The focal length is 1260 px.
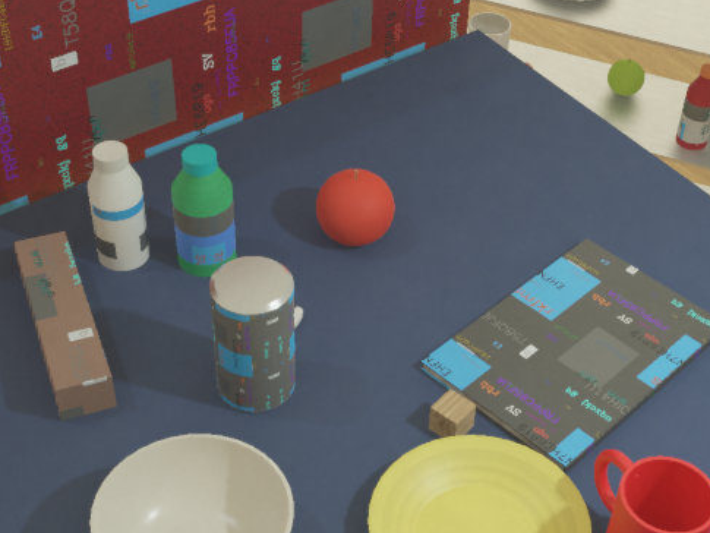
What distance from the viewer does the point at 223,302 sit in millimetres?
973

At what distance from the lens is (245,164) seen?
4.239 feet

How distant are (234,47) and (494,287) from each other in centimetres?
38.8

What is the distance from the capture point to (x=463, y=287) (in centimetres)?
116.6

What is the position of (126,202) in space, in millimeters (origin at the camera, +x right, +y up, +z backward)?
(-201, 56, -1121)

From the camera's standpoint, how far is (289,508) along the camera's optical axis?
0.914 meters

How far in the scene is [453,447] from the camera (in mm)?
1002

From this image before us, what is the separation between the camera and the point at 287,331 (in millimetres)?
1003

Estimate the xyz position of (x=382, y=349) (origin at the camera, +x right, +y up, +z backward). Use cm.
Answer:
(2.4, -7.3, -110.6)

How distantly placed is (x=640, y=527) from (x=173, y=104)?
687 millimetres

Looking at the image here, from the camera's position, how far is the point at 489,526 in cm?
96.5

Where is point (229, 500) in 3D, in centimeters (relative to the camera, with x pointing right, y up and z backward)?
(-9.7, -17.9, -96.9)

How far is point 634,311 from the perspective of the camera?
1.133m

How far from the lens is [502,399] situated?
3.454 ft

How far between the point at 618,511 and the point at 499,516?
11.0 centimetres
